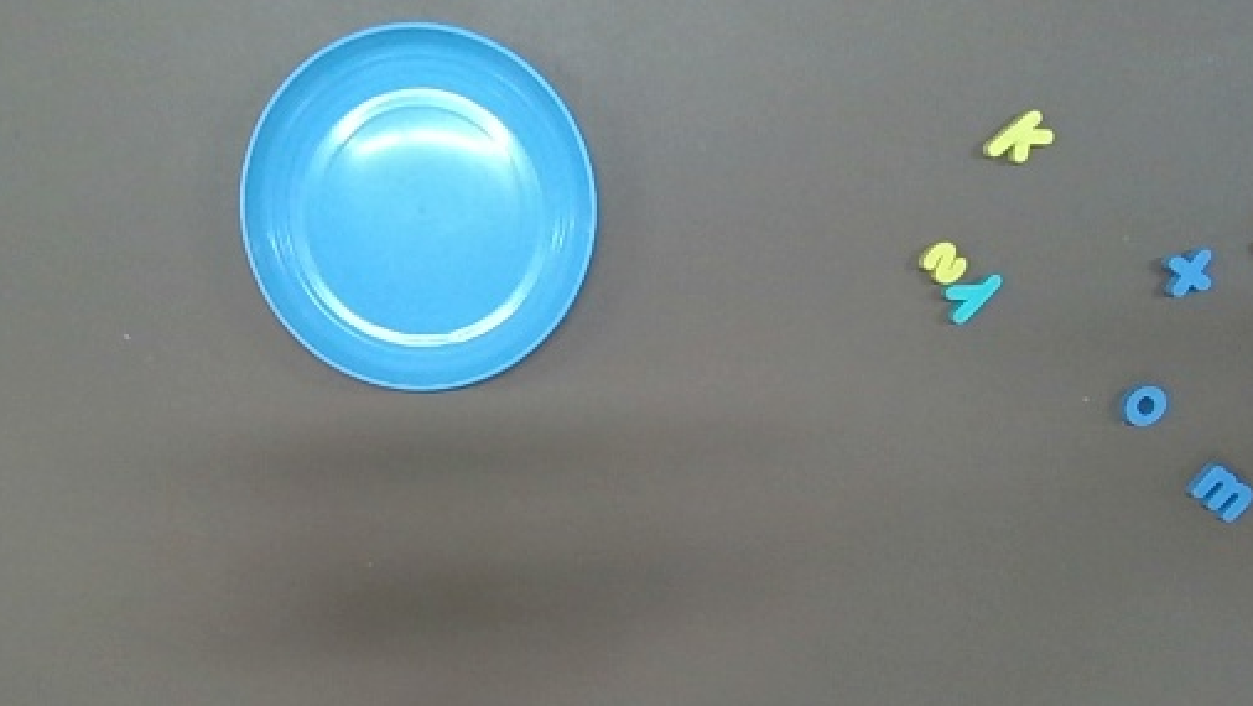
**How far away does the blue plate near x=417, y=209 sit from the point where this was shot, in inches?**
22

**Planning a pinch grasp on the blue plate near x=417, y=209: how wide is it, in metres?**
0.20

